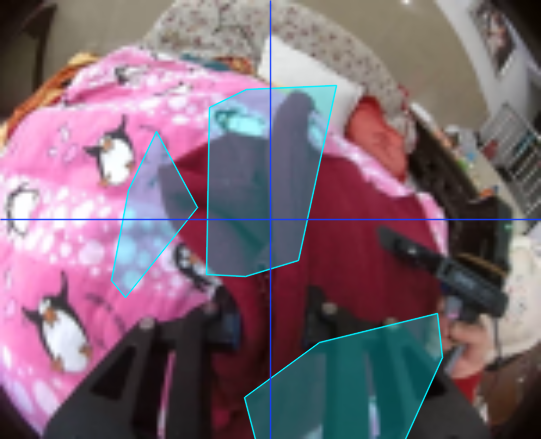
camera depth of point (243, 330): 8 cm
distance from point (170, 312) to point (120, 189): 9 cm
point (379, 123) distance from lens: 74 cm
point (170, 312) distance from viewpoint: 11 cm
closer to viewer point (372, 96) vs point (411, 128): point (372, 96)
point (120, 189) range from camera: 12 cm
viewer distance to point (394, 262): 18 cm
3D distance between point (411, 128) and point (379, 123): 35 cm
